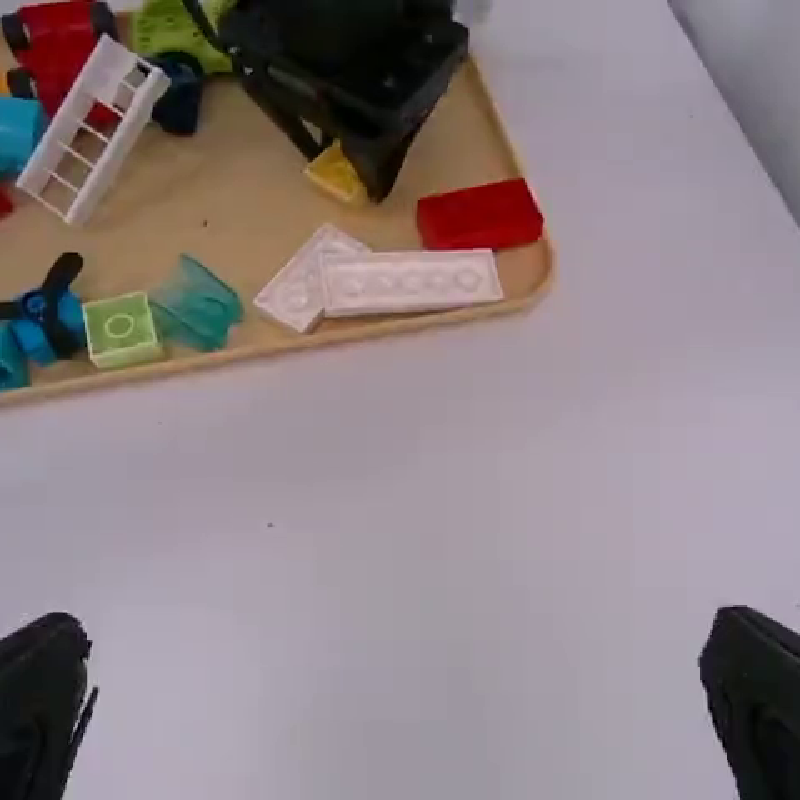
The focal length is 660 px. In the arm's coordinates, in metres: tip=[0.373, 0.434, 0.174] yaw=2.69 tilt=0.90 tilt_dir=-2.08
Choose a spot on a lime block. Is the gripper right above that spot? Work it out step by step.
Lime block: at (124, 330)
Where the gripper would land: (366, 695)
Gap right in the picture ≈ -0.122 m
Gap up in the picture ≈ 0.163 m
Picture right, in the arm's axes = (cos(yaw), sin(yaw)) = (cos(2.69), sin(2.69)) = (-0.900, 0.436)
Picture up, in the arm's axes = (-sin(yaw), cos(yaw)) = (-0.436, -0.900)
Move = gap right * picture right + gap up * picture up = -0.122 * (-0.900, 0.436) + 0.163 * (-0.436, -0.900) = (0.039, -0.200) m
Target = tip + move = (0.373, 0.434) + (0.039, -0.200) = (0.412, 0.234) m
Distance to move = sqrt(0.039^2 + (-0.200)^2) = 0.204 m
Lined up (within 0.02 m)? 0.204 >= 0.02, so no
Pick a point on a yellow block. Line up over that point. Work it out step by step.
Yellow block: at (337, 172)
Where the gripper would land: (366, 695)
Gap right in the picture ≈ -0.021 m
Gap up in the picture ≈ 0.271 m
Picture right, in the arm's axes = (cos(yaw), sin(yaw)) = (cos(2.69), sin(2.69)) = (-0.900, 0.436)
Picture up, in the arm's axes = (-sin(yaw), cos(yaw)) = (-0.436, -0.900)
Move = gap right * picture right + gap up * picture up = -0.021 * (-0.900, 0.436) + 0.271 * (-0.436, -0.900) = (-0.099, -0.253) m
Target = tip + move = (0.373, 0.434) + (-0.099, -0.253) = (0.274, 0.181) m
Distance to move = sqrt((-0.099)^2 + (-0.253)^2) = 0.272 m
Lined up to begin with (within 0.02 m)? 0.272 >= 0.02, so no
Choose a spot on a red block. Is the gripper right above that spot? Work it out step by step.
Red block: at (480, 212)
Where the gripper would land: (366, 695)
Gap right in the picture ≈ 0.058 m
Gap up in the picture ≈ 0.244 m
Picture right, in the arm's axes = (cos(yaw), sin(yaw)) = (cos(2.69), sin(2.69)) = (-0.900, 0.436)
Picture up, in the arm's axes = (-sin(yaw), cos(yaw)) = (-0.436, -0.900)
Move = gap right * picture right + gap up * picture up = 0.058 * (-0.900, 0.436) + 0.244 * (-0.436, -0.900) = (-0.159, -0.194) m
Target = tip + move = (0.373, 0.434) + (-0.159, -0.194) = (0.214, 0.240) m
Distance to move = sqrt((-0.159)^2 + (-0.194)^2) = 0.251 m
Lined up (within 0.02 m)? 0.251 >= 0.02, so no
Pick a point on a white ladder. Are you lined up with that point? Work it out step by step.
White ladder: at (95, 130)
Where the gripper would land: (366, 695)
Gap right in the picture ≈ -0.159 m
Gap up in the picture ≈ 0.291 m
Picture right, in the arm's axes = (cos(yaw), sin(yaw)) = (cos(2.69), sin(2.69)) = (-0.900, 0.436)
Picture up, in the arm's axes = (-sin(yaw), cos(yaw)) = (-0.436, -0.900)
Move = gap right * picture right + gap up * picture up = -0.159 * (-0.900, 0.436) + 0.291 * (-0.436, -0.900) = (0.016, -0.331) m
Target = tip + move = (0.373, 0.434) + (0.016, -0.331) = (0.389, 0.103) m
Distance to move = sqrt(0.016^2 + (-0.331)^2) = 0.331 m
Lined up (within 0.02 m)? 0.331 >= 0.02, so no
